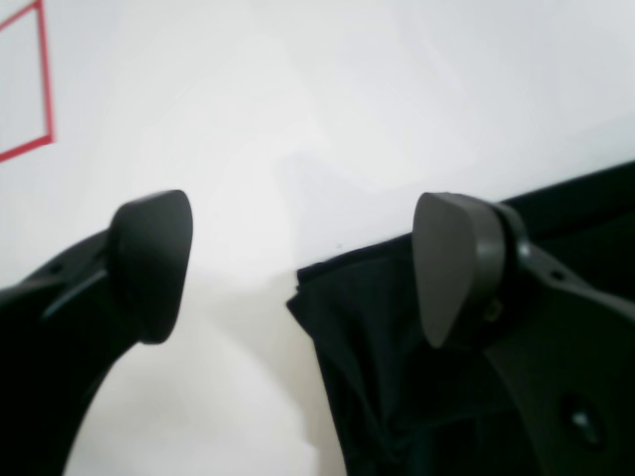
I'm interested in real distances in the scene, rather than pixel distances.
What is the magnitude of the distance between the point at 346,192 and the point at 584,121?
0.133 m

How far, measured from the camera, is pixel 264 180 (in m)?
0.252

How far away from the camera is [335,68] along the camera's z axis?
0.248m

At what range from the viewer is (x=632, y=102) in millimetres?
189

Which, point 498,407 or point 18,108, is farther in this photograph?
point 18,108

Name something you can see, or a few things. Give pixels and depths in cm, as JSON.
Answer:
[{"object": "red outlined rectangle", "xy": [18, 86], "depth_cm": 37.5}]

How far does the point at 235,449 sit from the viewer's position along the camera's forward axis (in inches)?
9.02

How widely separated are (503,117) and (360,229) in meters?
0.103

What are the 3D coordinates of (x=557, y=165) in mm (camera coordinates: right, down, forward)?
(128, -39, 195)

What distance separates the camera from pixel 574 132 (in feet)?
0.640

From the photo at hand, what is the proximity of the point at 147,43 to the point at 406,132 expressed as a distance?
25.2 cm

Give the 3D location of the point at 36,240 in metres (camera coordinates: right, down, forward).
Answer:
(-0.259, 0.003, 0.323)

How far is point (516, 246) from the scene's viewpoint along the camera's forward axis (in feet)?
0.244

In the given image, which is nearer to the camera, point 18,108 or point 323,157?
point 323,157

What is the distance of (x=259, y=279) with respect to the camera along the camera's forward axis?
0.792 feet

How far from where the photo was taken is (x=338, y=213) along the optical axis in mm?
231

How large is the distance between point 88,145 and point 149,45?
0.346 ft
